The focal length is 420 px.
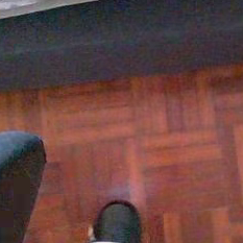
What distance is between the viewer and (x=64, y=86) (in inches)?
27.20

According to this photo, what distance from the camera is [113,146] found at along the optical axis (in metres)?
0.674

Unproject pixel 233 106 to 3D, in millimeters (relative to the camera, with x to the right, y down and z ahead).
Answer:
(184, -24, 677)

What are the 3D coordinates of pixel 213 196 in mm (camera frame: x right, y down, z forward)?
(149, 122, 674)

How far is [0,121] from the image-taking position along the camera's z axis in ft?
2.275

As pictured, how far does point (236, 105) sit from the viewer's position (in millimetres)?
676

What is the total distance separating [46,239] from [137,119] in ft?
0.778

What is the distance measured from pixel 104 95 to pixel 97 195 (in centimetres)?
16.1

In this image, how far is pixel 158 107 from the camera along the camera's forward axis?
0.678 meters

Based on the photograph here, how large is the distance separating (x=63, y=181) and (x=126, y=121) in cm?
14.0

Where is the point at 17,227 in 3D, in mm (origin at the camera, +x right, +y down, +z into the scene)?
(-21, 21, 87)

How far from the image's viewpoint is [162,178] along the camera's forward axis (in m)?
0.687

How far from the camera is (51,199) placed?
27.10 inches

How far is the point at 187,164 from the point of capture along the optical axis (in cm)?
68.2

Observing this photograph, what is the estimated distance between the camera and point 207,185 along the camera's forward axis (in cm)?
67.5

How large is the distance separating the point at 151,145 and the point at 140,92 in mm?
88

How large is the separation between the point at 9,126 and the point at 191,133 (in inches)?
11.53

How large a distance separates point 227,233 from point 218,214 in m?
0.034
